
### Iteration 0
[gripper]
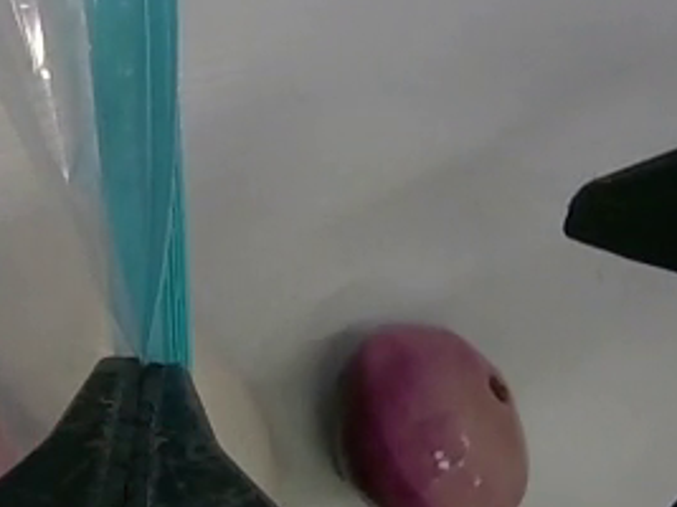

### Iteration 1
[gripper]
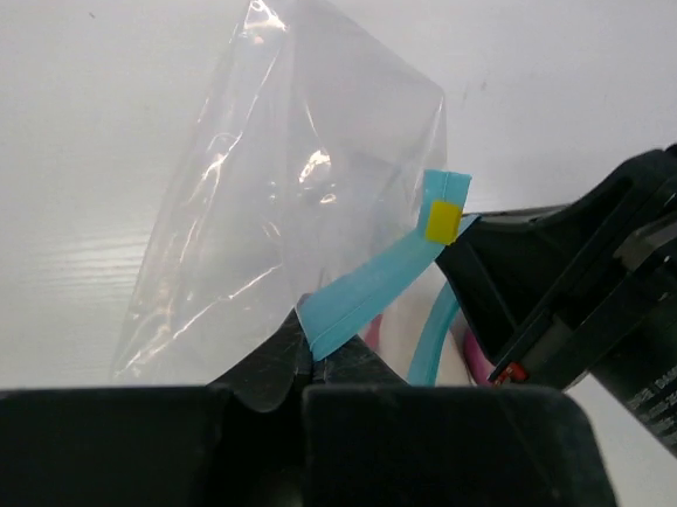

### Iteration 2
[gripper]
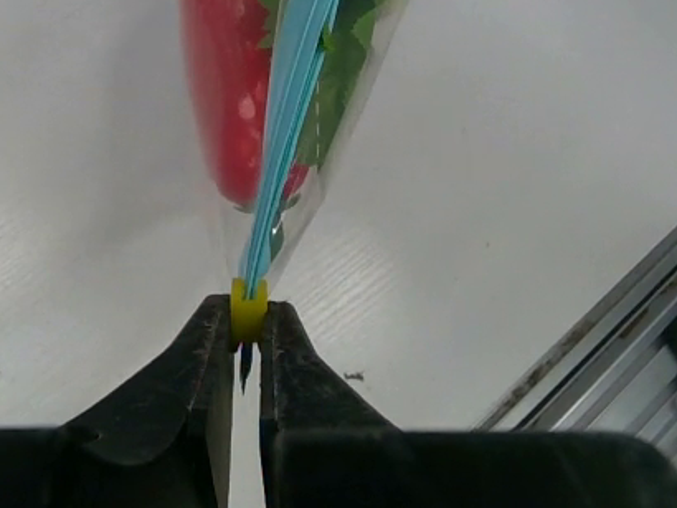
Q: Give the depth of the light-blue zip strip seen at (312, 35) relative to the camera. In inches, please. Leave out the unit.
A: 5.8
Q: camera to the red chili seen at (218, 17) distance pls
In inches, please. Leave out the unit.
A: 7.4
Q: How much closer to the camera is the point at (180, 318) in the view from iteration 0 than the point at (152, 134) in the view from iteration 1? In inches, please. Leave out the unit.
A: 7.1
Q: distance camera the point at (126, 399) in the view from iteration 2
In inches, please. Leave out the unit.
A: 3.4
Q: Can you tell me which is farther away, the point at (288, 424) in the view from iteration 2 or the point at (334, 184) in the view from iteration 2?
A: point at (334, 184) in the view from iteration 2
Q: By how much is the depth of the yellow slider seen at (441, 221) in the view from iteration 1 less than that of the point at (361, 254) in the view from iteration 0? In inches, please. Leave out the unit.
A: 8.6
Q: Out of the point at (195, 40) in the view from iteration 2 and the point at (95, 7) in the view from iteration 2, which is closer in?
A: point at (195, 40) in the view from iteration 2
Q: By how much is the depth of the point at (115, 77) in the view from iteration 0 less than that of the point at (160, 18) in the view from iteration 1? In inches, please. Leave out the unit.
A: 7.6
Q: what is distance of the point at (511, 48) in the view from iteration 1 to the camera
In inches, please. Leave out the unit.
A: 14.3
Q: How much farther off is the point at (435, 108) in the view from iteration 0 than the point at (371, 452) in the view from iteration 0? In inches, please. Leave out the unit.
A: 3.2
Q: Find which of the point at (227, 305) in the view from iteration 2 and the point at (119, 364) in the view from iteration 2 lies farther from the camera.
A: point at (119, 364) in the view from iteration 2
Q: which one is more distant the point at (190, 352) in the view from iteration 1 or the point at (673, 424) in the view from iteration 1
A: point at (190, 352) in the view from iteration 1
